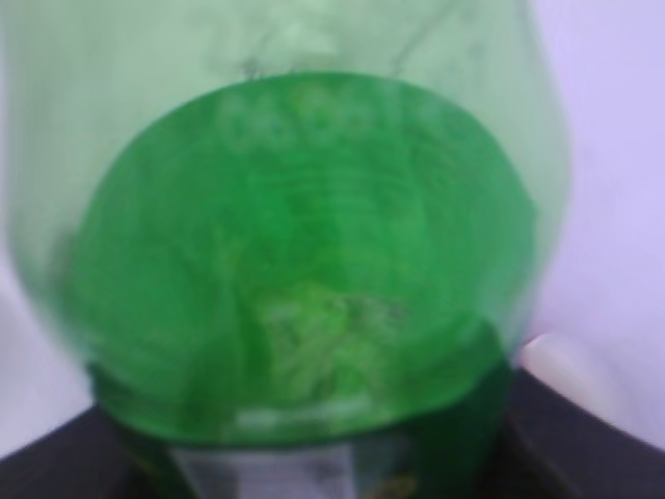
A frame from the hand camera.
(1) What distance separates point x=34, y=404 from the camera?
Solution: 201 mm
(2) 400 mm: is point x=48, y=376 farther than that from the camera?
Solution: No
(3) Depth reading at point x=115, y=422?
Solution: 74 mm
